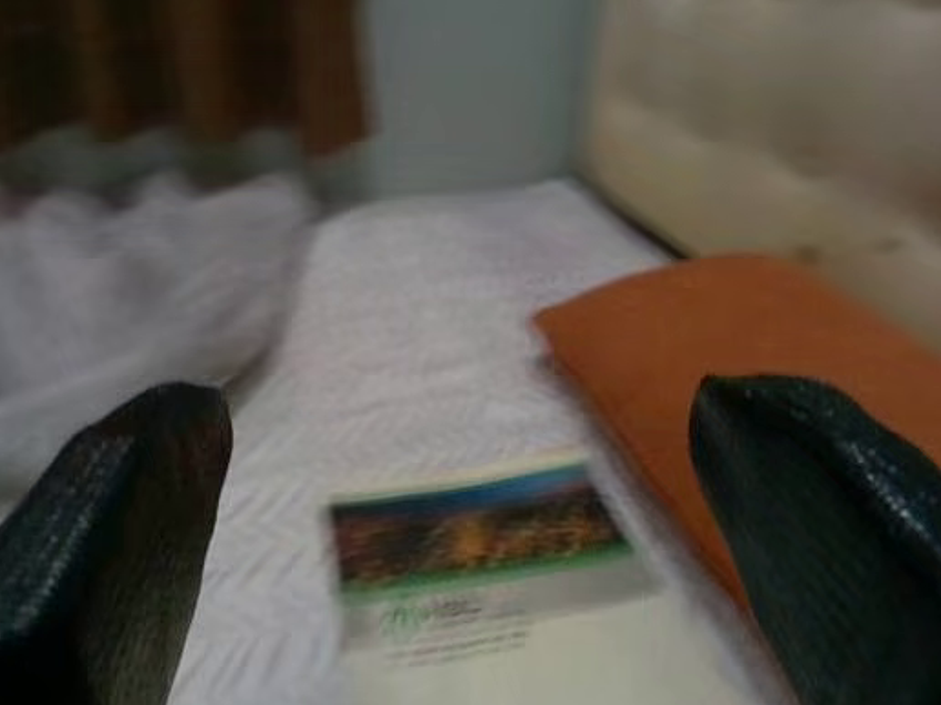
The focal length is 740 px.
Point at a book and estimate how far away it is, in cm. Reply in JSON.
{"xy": [520, 647], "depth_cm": 41.8}
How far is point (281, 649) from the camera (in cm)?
41.9
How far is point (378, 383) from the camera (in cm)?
66.2
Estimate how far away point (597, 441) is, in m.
0.579
